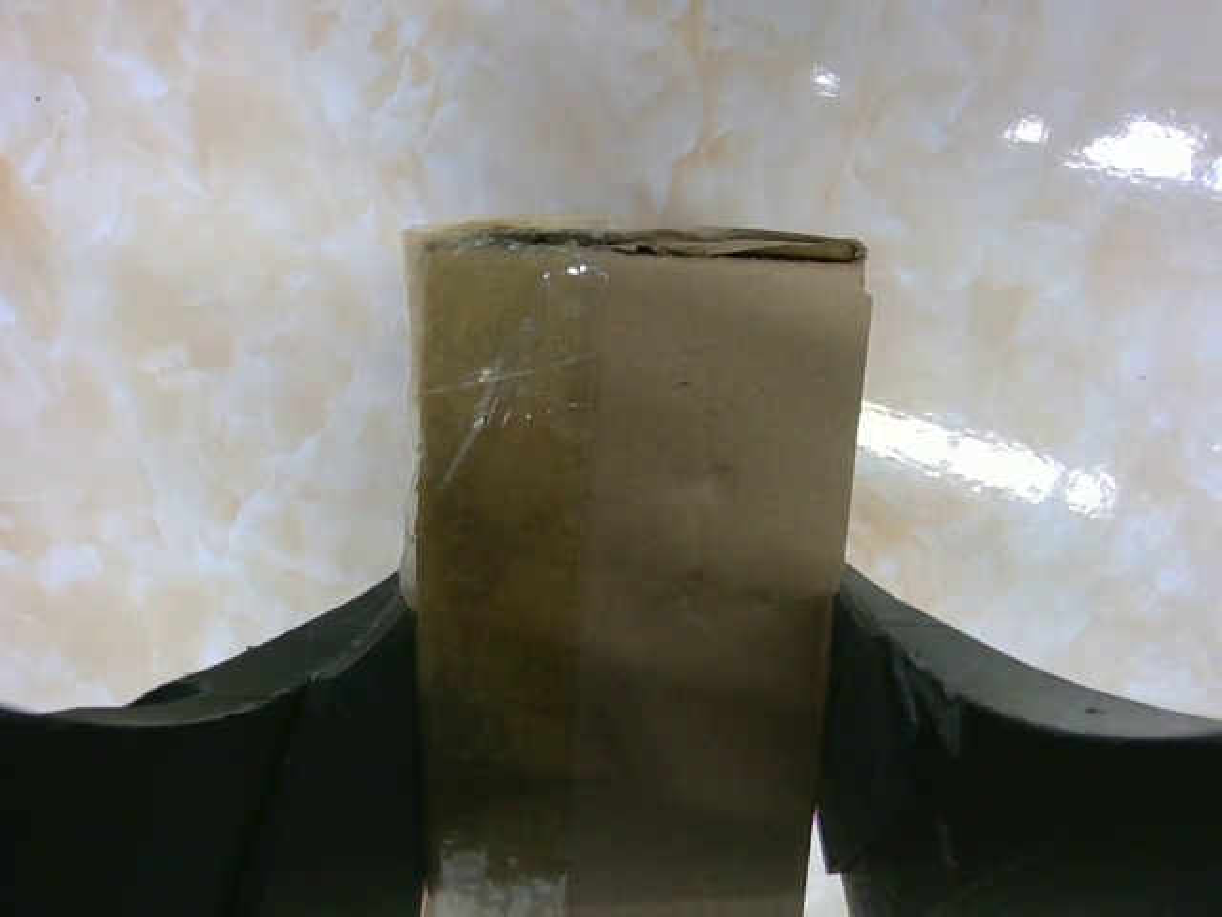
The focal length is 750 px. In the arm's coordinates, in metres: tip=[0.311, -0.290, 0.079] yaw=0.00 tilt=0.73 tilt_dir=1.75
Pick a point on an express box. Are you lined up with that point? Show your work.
Express box: pixel (709, 572)
Spot straight below the gripper: (625, 555)
Error right in the picture: about 0.019 m
Error up in the picture: about 0.010 m (measured in the arm's xy plane; from this camera angle, the point appears below the landing spot)
Picture right, in the arm's axes = (cos(yaw), sin(yaw)) = (cos(0.00), sin(0.00)) = (1.000, 0.000)
Picture up, in the arm's axes = (-sin(yaw), cos(yaw)) = (0.000, 1.000)
Move = error right * picture right + error up * picture up = 0.019 * (1.000, 0.000) + 0.010 * (0.000, 1.000) = (0.019, 0.010) m
Target = tip + move = (0.311, -0.290) + (0.019, 0.010) = (0.330, -0.280) m
Length of the move = sqrt(0.019^2 + 0.010^2) = 0.021 m
Lined up (within 0.02 m)? 0.021 >= 0.02, so no
